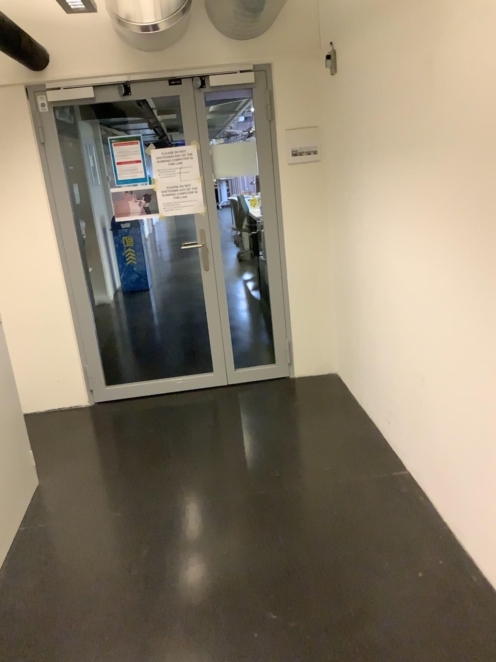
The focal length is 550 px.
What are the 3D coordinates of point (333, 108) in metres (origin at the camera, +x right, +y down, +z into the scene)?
(0.51, -1.27, 3.25)

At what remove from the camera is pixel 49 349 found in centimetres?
378

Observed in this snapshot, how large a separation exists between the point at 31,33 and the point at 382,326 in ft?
8.65

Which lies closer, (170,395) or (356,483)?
(356,483)

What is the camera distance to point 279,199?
3668mm

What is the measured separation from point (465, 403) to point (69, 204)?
272 centimetres

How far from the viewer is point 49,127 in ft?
11.1

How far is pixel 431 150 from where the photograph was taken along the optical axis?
203cm

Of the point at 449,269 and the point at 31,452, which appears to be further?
the point at 31,452

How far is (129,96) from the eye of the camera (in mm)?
3389

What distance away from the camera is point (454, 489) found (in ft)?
7.13

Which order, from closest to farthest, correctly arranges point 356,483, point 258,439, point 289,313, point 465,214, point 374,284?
point 465,214 → point 356,483 → point 374,284 → point 258,439 → point 289,313

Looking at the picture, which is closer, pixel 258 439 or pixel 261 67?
pixel 258 439

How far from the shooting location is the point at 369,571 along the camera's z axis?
6.93 feet

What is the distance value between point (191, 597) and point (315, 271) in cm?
234

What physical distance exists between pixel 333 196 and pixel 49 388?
7.66ft

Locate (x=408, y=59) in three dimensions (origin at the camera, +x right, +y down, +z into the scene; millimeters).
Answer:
(625, -1023, 2133)

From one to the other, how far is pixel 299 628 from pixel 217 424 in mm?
1655

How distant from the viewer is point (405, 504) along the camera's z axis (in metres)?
2.50

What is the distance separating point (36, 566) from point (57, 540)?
0.55ft

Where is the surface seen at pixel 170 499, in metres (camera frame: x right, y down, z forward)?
(-0.38, 0.86, 2.70)

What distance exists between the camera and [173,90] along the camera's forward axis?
341 cm

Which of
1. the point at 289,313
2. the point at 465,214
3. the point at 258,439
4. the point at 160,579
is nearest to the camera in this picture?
the point at 465,214
